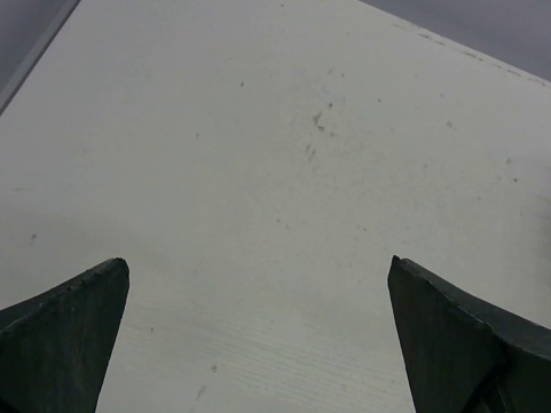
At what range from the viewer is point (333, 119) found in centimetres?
52.7

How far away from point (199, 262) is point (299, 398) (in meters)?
0.150

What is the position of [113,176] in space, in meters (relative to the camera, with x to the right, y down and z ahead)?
(-0.155, -0.028, 0.429)

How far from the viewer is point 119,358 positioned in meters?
0.361

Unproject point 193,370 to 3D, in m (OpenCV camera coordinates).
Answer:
(-0.069, 0.138, 0.371)

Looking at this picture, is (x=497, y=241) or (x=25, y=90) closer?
(x=25, y=90)

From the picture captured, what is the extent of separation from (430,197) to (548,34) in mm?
340

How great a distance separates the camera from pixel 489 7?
0.626m

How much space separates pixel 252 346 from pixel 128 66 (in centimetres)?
32.3

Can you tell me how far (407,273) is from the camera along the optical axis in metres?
0.128

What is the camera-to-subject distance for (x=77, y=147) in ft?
1.419

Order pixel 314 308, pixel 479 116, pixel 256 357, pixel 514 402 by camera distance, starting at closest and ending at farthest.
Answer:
1. pixel 514 402
2. pixel 256 357
3. pixel 314 308
4. pixel 479 116

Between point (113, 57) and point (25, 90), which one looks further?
point (113, 57)

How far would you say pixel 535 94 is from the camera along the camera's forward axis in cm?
64.4

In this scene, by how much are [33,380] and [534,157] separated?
2.099 ft

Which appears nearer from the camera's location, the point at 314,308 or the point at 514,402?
the point at 514,402

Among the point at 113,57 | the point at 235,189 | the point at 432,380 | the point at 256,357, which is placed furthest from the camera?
the point at 113,57

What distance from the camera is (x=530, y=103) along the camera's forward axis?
0.632 metres

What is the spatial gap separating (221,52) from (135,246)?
10.20 inches

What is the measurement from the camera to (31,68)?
0.462 meters

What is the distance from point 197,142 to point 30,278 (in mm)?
202

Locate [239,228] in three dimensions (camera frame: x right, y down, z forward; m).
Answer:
(-0.035, 0.022, 0.438)

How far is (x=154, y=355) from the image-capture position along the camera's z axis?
1.211 feet
